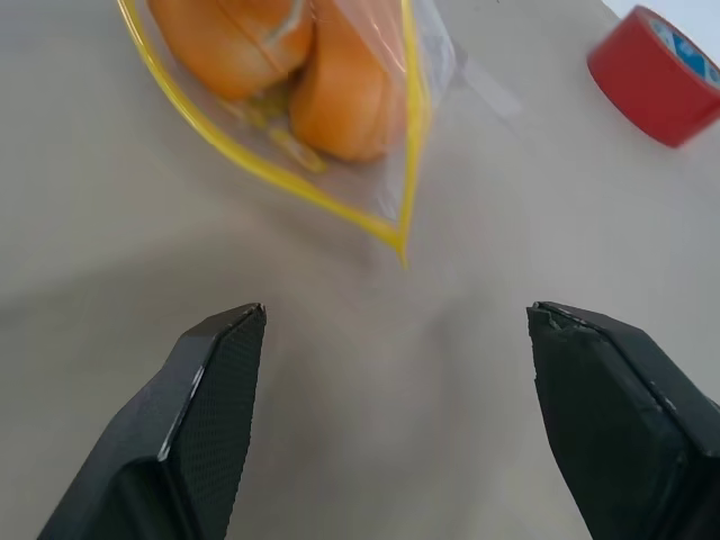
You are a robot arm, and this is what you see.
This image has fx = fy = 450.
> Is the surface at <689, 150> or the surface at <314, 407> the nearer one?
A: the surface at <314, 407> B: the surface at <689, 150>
A
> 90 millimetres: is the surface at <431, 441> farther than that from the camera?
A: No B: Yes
B
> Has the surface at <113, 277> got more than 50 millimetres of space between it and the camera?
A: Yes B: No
A
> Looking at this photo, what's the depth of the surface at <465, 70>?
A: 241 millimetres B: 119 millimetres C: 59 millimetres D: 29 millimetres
A
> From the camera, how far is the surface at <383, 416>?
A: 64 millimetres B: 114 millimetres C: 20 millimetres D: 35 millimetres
B
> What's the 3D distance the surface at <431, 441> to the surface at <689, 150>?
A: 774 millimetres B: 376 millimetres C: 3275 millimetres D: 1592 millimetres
B
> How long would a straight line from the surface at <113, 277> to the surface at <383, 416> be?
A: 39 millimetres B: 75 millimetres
B
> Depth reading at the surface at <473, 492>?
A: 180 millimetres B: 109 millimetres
B
